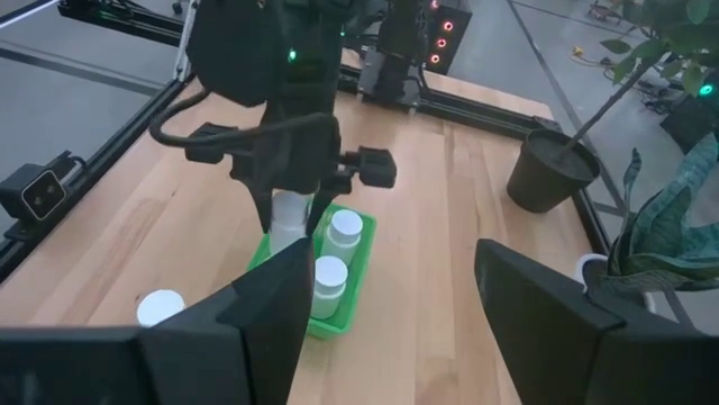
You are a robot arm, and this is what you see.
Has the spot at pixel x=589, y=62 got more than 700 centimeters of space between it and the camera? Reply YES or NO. NO
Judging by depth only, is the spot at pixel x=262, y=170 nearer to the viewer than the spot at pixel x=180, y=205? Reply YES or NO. YES
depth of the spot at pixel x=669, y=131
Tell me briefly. The spot at pixel x=669, y=131 has a depth from the camera of 301.3 centimeters.
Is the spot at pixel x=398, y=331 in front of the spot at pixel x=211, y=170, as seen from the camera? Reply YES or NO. YES
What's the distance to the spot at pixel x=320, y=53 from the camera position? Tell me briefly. From the viewpoint of this photo, the spot at pixel x=320, y=53 is 23.6 centimeters away.
